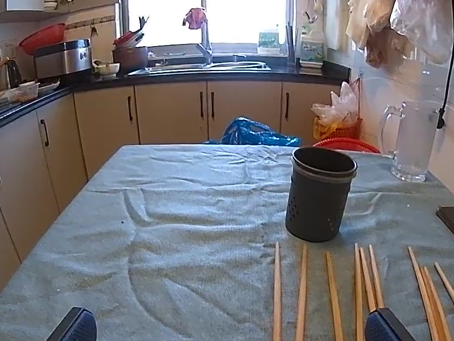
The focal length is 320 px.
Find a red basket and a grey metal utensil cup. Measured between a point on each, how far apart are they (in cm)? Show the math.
Red basket: at (51, 34), depth ≈ 149.0 cm
Grey metal utensil cup: at (321, 173), depth ≈ 34.4 cm
Gap in the image plane ≈ 161.6 cm
Depth gap = 149.0 − 34.4 = 114.6 cm
Straight-line distance = √(gap in the image plane² + depth gap²) = √(161.6² + 114.6²) = 198.1 cm
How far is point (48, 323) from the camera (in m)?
0.266
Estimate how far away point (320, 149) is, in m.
0.401
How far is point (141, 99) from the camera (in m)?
1.474
